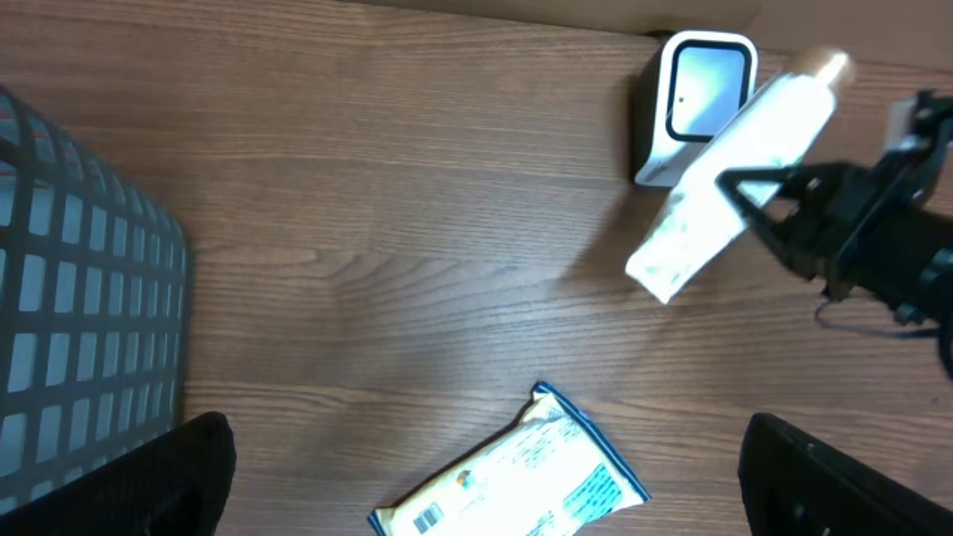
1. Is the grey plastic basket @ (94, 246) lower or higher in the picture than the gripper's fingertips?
The grey plastic basket @ (94, 246) is higher in the picture.
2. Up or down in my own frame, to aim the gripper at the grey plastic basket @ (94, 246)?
Shift down.
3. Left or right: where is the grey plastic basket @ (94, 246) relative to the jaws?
Left, judging by the image.
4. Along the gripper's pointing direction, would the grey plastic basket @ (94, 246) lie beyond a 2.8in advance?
Yes.
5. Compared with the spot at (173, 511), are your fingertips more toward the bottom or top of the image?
The fingertips are nearer the top of the image than the spot at (173, 511).
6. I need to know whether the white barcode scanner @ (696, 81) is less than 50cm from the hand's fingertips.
Yes.
